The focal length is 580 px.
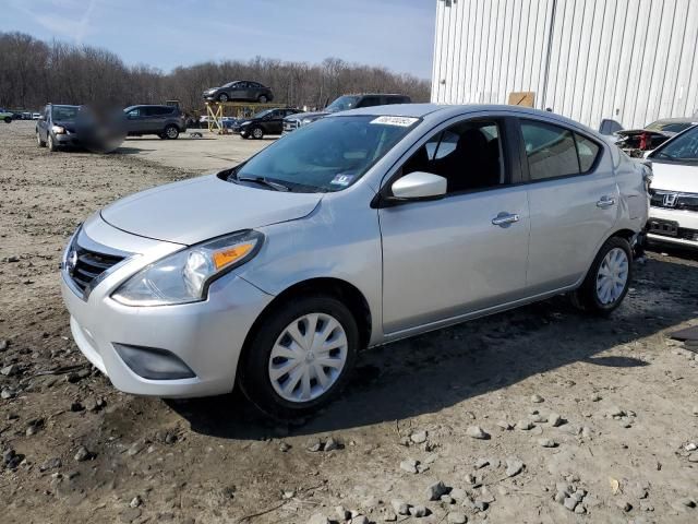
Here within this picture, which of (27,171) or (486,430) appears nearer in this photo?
(486,430)

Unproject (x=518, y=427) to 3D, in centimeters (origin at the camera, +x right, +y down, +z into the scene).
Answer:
(91, 89, 310)

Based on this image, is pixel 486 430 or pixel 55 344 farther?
pixel 55 344

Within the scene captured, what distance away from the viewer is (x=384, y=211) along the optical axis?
322 centimetres

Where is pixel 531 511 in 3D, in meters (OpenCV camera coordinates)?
(0.77, 1.06, 2.46)

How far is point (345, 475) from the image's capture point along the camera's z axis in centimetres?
267

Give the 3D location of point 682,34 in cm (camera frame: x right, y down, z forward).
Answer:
(880, -601, 1530)

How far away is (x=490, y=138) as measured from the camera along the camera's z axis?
3.88 meters

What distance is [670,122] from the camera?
509 inches

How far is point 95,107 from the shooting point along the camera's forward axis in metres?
11.1

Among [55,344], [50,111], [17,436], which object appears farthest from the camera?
[50,111]

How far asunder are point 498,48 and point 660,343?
60.0 ft

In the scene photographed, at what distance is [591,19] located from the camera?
683 inches

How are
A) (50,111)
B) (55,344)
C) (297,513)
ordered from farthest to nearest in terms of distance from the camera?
(50,111) > (55,344) > (297,513)

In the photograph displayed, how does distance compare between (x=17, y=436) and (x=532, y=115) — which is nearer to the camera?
(x=17, y=436)

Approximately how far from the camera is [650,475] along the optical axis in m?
2.71

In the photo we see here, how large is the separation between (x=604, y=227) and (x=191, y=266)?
321 cm

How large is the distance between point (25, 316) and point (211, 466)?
2582 millimetres

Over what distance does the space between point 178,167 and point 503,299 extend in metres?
13.9

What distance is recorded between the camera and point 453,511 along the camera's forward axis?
244 centimetres

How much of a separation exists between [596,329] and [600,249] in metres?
0.62

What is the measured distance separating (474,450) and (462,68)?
70.1ft

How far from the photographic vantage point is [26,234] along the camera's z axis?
7.33 metres
